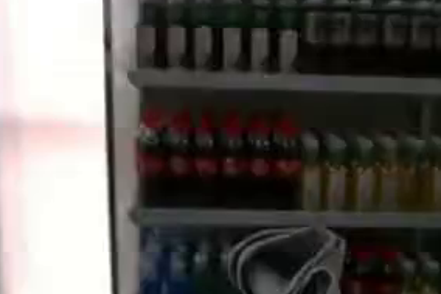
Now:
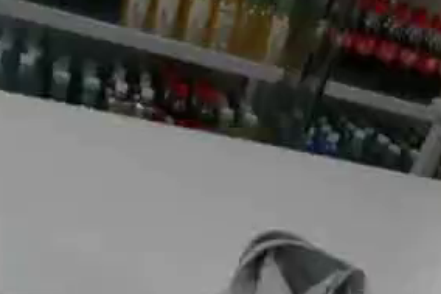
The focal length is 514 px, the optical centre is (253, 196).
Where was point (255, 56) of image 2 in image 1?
[425, 208]
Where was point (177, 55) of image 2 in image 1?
[353, 224]
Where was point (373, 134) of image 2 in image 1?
out of view
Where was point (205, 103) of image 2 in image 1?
[386, 262]
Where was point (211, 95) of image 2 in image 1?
[390, 253]
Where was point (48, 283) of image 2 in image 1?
out of view
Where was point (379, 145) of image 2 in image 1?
out of view
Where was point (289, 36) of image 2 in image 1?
out of view
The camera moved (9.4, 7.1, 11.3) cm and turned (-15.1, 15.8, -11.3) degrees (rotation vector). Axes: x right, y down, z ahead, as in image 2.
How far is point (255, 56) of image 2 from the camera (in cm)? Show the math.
Same point in image 1: (425, 208)
Lens distortion: small
Corrected for the turn = (425, 208) rotated by (15.1, -15.8, 11.3) degrees = (287, 92)
Shift in y = 92 − 56 = 36 px
Pixels from centre = 92 − 196 = -104 px
Depth = (focal length × move down − pixels from centre × move ahead) ÷ shift = (514 × 7.1 − (-104) × 11.3) ÷ 36 = (3649.4 − (-1175.2)) ÷ 36 = 4824.6 ÷ 36 = 134.0 cm
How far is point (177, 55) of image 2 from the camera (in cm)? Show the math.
Same point in image 1: (353, 224)
Lens distortion: small
Corrected for the turn = (353, 224) rotated by (15.1, -15.8, 11.3) degrees = (217, 93)
Shift in x = 217 − 177 = 40 px
Pixels from centre = 217 − 253 = -36 px
Depth = (focal length × move right − pixels from centre × move ahead) ÷ shift = (514 × 9.4 − (-36) × 11.3) ÷ 40 = (4831.6 − (-406.8)) ÷ 40 = 5238.4 ÷ 40 = 131.0 cm
